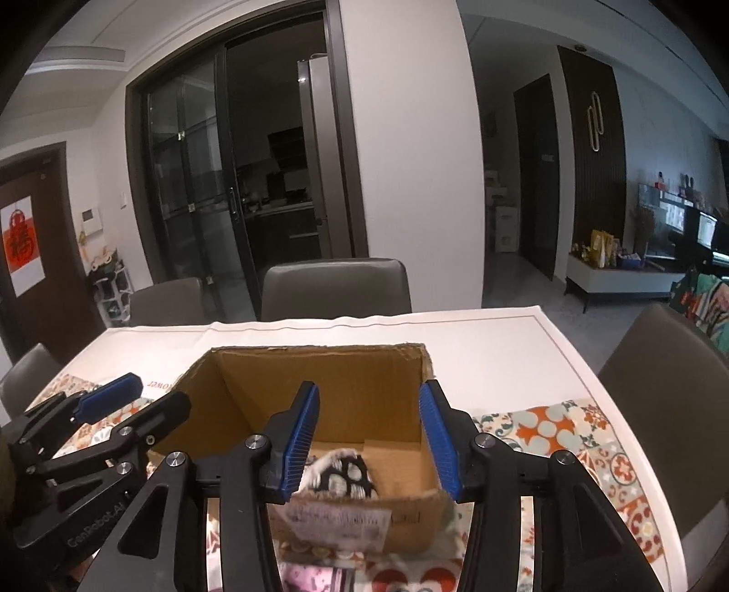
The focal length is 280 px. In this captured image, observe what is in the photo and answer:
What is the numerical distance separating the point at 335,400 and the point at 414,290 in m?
1.226

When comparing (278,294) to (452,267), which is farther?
(452,267)

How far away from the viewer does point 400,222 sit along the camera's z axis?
1.292 meters

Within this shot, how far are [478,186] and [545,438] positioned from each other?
120.9 cm

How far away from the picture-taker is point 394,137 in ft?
3.598

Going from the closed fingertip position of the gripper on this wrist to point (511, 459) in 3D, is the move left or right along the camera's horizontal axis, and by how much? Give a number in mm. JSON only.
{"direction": "right", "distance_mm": 39}

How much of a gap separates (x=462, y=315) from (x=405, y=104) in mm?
1051

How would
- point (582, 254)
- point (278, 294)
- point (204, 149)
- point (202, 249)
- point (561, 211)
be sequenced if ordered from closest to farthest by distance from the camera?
point (278, 294)
point (204, 149)
point (202, 249)
point (582, 254)
point (561, 211)

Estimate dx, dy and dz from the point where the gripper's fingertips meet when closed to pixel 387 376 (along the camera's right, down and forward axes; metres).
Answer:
(0.017, 0.022, 0.130)

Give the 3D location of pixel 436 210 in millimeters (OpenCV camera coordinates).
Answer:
(323, -490, 1247)

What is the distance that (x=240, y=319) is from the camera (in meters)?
1.801

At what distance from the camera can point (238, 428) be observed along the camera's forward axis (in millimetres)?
303

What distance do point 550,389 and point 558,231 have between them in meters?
2.489

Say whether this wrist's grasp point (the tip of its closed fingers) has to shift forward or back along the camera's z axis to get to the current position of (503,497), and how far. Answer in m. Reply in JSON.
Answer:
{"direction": "back", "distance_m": 0.076}

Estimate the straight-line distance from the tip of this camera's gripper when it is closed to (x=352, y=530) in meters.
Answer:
0.112

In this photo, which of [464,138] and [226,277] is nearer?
[464,138]

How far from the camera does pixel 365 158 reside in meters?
1.158

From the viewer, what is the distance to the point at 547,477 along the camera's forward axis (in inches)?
2.33

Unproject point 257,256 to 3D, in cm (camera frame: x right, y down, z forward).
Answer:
(-134.7, -69.7, 316.7)

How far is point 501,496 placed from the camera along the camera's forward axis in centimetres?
5.3

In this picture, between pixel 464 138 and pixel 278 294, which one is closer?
pixel 278 294

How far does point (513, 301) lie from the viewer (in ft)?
6.887

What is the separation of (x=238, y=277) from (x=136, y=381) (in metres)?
1.686

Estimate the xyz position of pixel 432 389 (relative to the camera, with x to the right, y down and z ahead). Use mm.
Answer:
(25, 30, 106)

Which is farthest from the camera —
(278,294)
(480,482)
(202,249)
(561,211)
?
(561,211)

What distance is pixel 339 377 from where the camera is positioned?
26.6 cm

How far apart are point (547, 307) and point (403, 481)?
2206mm
